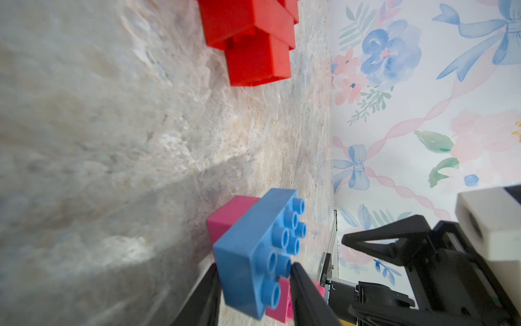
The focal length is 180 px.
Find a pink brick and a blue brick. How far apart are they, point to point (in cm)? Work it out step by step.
Pink brick: pixel (230, 215), depth: about 9.8 cm
Blue brick: pixel (254, 248), depth: about 7.2 cm
Difference in the image plane: about 1.4 cm
Depth difference = 9.8 - 7.2 = 2.6 cm
Distance = sqrt(difference in the image plane^2 + depth difference^2) = sqrt(1.4^2 + 2.6^2) = 3.0 cm
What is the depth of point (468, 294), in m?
0.136
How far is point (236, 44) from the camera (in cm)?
10.6
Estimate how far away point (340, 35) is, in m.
0.522
